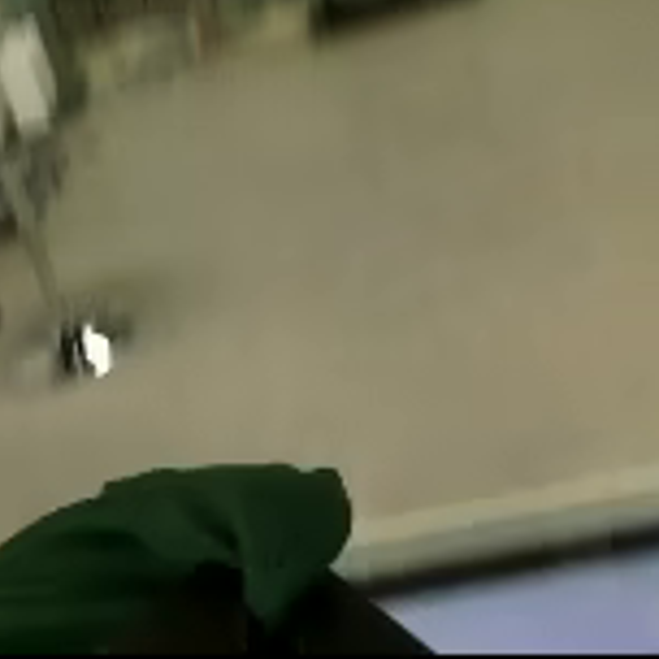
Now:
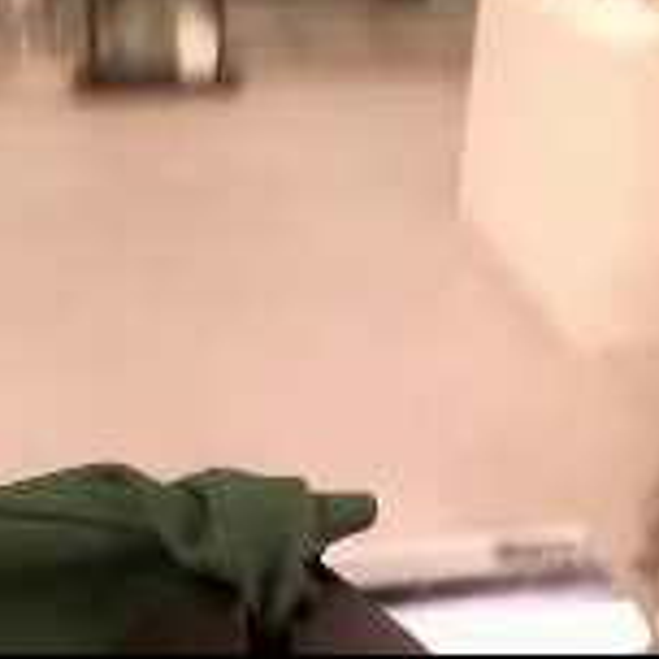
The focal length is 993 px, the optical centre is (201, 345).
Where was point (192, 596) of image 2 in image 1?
on the gripper
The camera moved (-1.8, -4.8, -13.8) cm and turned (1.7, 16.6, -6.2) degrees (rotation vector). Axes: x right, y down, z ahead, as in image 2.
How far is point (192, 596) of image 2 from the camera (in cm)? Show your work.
Same point in image 1: it moves with the camera, so can't triangulate
Estimated depth ≈ 13.2 cm
